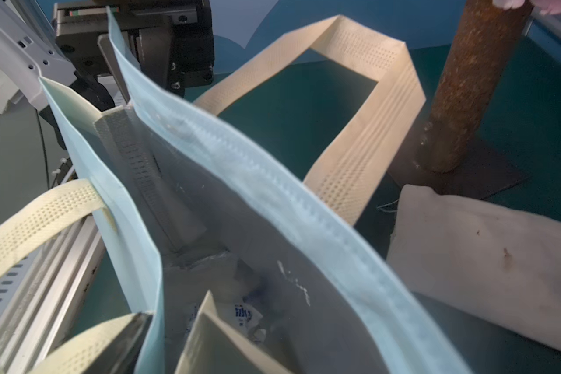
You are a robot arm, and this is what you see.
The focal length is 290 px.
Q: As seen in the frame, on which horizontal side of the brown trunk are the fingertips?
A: left
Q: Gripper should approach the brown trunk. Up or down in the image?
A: up
